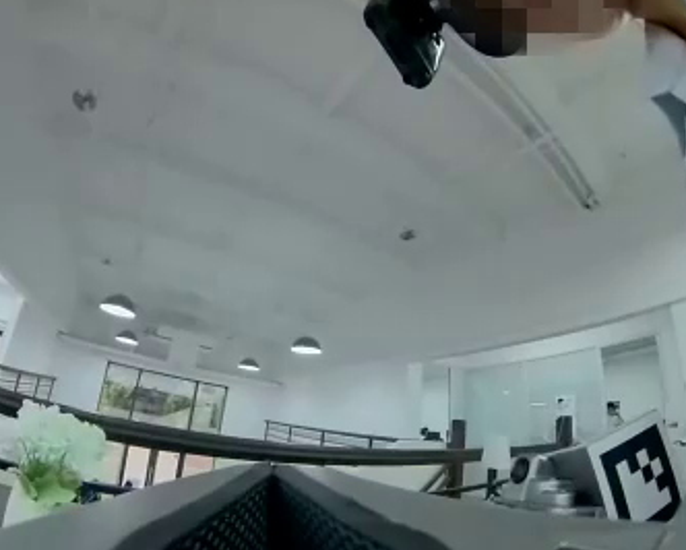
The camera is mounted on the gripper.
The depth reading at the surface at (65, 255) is 415 cm.
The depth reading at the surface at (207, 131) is 280 cm.
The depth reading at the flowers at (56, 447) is 24 cm.
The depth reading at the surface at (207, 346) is 656 cm.
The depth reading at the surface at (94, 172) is 307 cm.
